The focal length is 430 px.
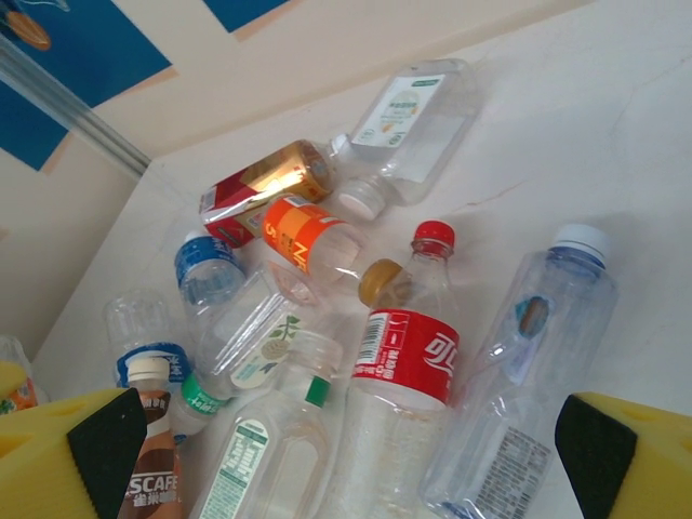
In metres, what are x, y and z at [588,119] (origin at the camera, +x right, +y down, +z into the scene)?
(0.196, -0.112, 0.337)

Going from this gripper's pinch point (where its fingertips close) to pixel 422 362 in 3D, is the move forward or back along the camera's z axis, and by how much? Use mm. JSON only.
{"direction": "forward", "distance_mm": 154}

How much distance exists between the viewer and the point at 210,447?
36.6 centimetres

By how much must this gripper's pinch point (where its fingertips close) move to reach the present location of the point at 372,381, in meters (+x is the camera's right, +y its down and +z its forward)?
(0.015, 0.038, 0.155)

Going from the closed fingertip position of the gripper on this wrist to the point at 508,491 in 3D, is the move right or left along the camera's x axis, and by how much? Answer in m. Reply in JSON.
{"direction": "right", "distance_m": 0.076}

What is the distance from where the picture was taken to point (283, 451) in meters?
0.276

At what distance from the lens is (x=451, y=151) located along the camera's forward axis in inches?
15.61

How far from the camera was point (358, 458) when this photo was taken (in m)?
0.243

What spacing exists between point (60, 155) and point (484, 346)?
0.805 m

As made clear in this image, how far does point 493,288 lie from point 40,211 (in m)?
0.752

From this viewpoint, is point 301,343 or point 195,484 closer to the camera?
point 301,343

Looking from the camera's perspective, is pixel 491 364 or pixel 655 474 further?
pixel 491 364

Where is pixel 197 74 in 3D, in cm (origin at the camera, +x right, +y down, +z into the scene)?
(-21.6, -27.4, 62.3)

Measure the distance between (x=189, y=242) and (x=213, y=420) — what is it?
181 millimetres

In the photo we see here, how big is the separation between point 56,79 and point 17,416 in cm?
83.3

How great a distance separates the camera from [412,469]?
0.803ft

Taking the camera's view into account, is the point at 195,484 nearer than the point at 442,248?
No

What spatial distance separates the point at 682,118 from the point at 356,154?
24.8cm

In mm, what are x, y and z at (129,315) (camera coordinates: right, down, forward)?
(-218, 57, 430)

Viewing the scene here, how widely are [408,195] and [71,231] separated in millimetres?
659

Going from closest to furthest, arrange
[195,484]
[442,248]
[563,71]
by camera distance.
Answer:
[442,248], [195,484], [563,71]

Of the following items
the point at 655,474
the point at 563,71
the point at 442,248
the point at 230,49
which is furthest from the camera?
the point at 230,49

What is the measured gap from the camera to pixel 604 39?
372 millimetres

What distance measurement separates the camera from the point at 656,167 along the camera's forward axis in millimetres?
288

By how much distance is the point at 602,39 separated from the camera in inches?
14.72

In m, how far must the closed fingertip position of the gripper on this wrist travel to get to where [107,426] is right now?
0.049

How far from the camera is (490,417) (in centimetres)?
21.5
